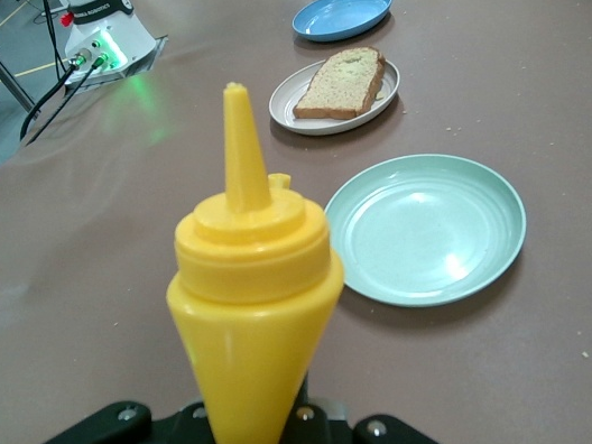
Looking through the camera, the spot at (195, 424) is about 114 millimetres away.
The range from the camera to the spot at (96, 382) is 436 millimetres.
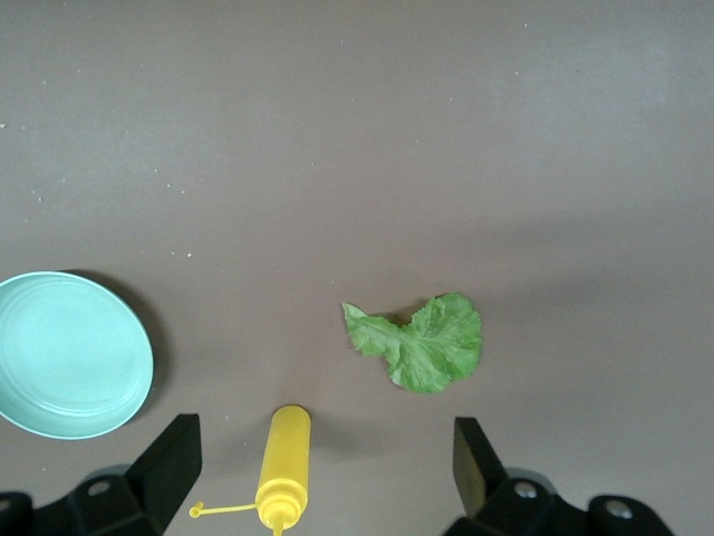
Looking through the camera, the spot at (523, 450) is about 551 millimetres away.
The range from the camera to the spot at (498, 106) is 455 millimetres.
